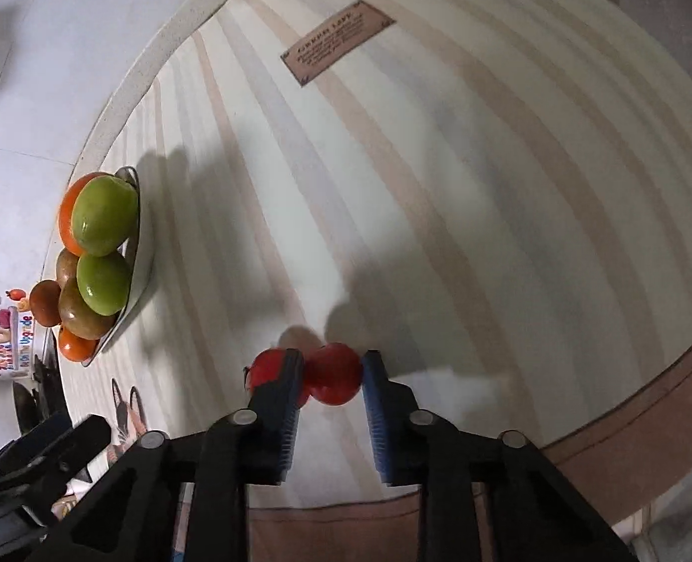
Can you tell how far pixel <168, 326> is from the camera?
20.7 cm.
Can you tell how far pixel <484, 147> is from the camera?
11.4 cm.
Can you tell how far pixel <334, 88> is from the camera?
15.0 cm.
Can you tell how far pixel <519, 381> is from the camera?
10.3 cm.
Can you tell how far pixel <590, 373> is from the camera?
8.9 cm.
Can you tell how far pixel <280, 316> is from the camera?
15.6 cm.
